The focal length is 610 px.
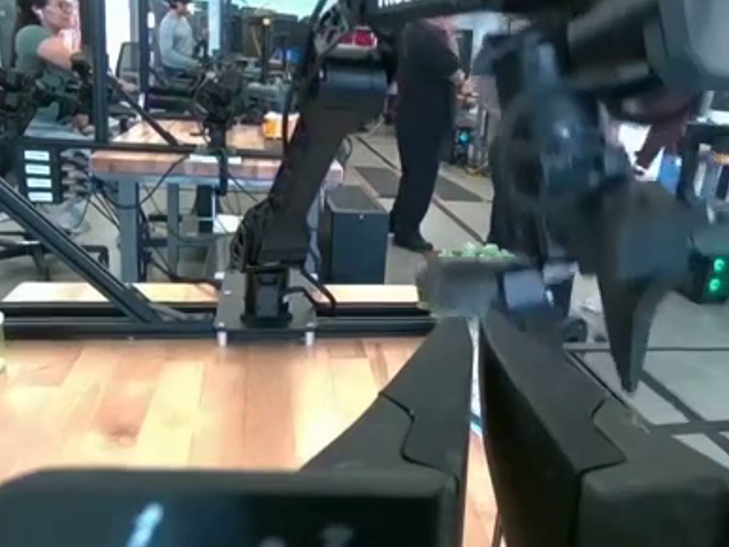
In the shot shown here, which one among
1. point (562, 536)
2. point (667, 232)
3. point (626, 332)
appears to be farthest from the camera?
point (626, 332)

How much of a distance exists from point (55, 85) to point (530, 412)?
92.46 inches

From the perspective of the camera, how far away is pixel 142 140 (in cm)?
208.4

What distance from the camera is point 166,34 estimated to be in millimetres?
3409

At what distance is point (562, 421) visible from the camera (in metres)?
0.068

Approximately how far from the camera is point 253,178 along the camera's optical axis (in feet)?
6.120

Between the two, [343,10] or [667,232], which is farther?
[343,10]

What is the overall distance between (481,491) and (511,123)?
1.102 ft

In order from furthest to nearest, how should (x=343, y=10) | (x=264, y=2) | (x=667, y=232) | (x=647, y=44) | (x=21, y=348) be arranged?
(x=264, y=2)
(x=21, y=348)
(x=343, y=10)
(x=667, y=232)
(x=647, y=44)

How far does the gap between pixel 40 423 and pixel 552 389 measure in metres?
0.616

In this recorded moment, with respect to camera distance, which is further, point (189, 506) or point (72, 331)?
point (72, 331)

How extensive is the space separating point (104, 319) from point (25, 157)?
1556 mm

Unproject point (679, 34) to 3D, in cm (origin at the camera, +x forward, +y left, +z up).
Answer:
(24.9, -13.7, 10.4)

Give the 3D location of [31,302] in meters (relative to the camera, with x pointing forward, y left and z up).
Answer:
(0.791, 0.416, -0.035)

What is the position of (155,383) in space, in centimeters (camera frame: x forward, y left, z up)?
(66.3, 22.0, -11.6)

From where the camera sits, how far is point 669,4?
0.250 m

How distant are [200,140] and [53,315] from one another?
4.820 ft

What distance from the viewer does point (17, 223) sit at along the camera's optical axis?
69.4cm

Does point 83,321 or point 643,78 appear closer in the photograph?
point 643,78

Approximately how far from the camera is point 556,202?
316 mm

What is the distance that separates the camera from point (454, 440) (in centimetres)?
6.5

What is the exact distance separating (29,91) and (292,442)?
1776 mm

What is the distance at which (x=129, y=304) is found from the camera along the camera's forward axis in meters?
0.747
